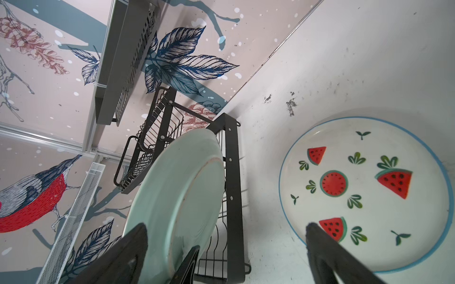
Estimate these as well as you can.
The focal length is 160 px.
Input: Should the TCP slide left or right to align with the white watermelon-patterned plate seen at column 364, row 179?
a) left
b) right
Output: b
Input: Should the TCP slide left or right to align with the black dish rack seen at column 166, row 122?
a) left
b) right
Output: a
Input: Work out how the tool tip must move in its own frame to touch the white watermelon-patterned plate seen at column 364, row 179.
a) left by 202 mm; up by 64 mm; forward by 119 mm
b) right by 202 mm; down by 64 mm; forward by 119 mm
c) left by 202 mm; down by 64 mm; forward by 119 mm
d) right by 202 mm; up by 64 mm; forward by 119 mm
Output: b
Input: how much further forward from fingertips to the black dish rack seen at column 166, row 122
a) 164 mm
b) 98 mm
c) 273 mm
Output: c
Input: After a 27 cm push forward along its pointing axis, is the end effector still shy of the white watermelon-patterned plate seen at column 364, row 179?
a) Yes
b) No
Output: b
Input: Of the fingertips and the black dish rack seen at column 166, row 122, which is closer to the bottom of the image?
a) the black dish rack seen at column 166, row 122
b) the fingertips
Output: b
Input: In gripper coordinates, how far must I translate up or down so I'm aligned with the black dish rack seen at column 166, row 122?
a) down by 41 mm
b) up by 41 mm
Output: a
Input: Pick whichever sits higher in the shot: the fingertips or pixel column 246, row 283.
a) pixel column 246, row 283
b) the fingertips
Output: b
